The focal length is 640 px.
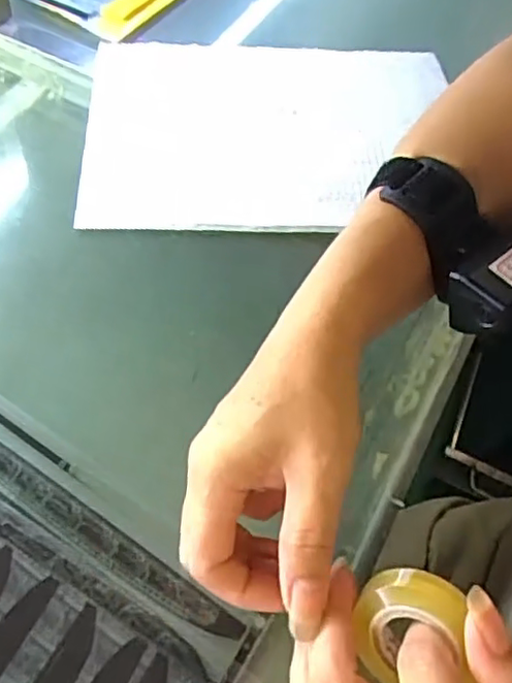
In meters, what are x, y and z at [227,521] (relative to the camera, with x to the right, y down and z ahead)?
(-0.012, 0.075, 0.278)

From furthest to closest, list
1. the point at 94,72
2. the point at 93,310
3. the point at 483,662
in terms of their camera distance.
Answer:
the point at 94,72, the point at 93,310, the point at 483,662

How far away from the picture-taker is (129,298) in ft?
1.380

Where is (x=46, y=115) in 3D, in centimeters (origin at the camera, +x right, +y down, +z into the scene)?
(-17.2, -18.7, 50.4)

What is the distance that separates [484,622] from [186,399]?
20.3cm

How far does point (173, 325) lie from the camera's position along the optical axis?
0.419m

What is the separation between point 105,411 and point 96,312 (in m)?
0.069

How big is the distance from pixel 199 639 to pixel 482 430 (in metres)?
0.657

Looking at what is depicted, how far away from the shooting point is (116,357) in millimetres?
398

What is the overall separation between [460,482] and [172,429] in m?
0.739

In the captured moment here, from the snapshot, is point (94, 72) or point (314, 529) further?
point (94, 72)

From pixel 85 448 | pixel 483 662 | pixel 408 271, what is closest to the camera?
pixel 483 662

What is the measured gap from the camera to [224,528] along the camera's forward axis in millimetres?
278

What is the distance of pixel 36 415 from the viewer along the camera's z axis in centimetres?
37.7

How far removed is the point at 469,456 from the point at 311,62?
646 millimetres

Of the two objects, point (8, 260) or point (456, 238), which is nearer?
point (456, 238)

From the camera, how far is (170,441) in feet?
1.243

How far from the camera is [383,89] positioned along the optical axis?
55.4 cm

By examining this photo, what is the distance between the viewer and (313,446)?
267mm

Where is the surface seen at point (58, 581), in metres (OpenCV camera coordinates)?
(-0.102, 0.122, 0.335)

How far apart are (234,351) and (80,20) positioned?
1.222ft

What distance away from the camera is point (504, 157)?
1.066ft

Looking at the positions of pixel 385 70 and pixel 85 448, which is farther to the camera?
pixel 385 70
